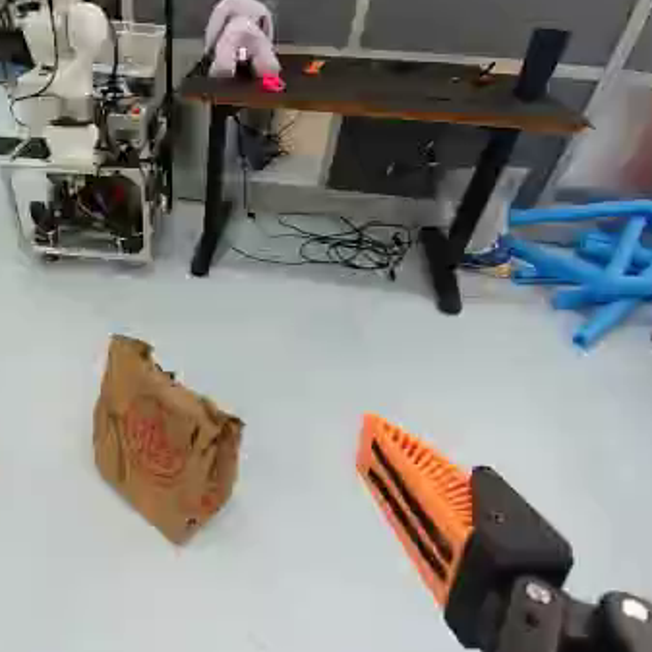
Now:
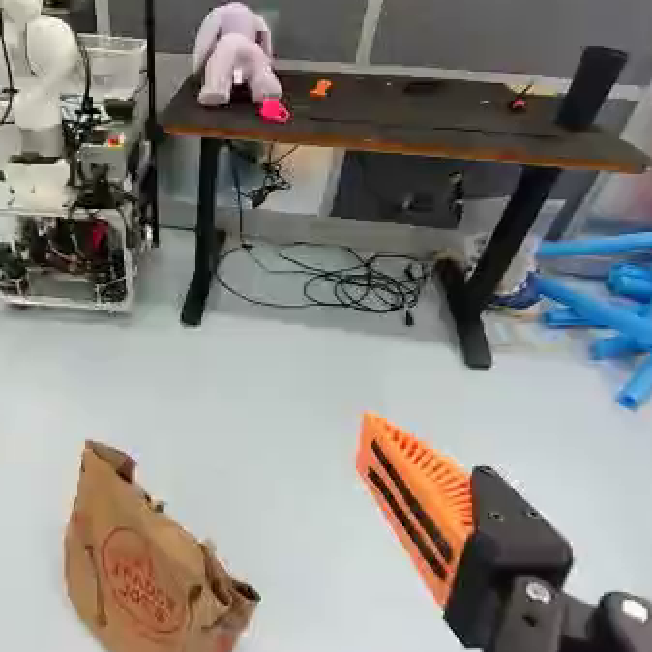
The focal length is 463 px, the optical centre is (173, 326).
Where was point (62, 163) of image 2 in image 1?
[93, 127]
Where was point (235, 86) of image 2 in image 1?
[240, 62]
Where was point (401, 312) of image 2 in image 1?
[386, 269]
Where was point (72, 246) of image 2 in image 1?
[98, 204]
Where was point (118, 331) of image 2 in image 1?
[137, 281]
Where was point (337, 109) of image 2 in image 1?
[327, 82]
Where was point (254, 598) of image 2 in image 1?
[239, 428]
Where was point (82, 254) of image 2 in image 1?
[106, 211]
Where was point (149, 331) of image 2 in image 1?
[164, 281]
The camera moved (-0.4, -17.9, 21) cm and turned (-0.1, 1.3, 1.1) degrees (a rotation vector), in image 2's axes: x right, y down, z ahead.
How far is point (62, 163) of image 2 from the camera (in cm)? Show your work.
In image 1: (93, 127)
Lens distortion: small
Corrected for the turn = (93, 127) rotated by (0.1, -1.3, -1.1) degrees = (78, 127)
Shift in y = 127 − 163 = -36 px
Pixels from centre = 127 − 326 = -199 px
Depth = (focal length × move down − pixels from centre × move ahead) ÷ shift = (463 × (-17.9) − (-199) × 21) ÷ (-36) = (-8287.7 − (-4179)) ÷ (-36) = -4108.7 ÷ (-36) = 114.1 cm
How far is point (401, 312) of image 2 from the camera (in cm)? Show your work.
In image 1: (386, 269)
Lens distortion: small
Corrected for the turn = (386, 269) rotated by (0.1, -1.3, -1.1) degrees = (372, 265)
Shift in y = 265 − 312 = -47 px
Pixels from centre = 265 − 326 = -61 px
Depth = (focal length × move down − pixels from centre × move ahead) ÷ shift = (463 × (-17.9) − (-61) × 21) ÷ (-47) = (-8287.7 − (-1281)) ÷ (-47) = -7006.7 ÷ (-47) = 149.1 cm
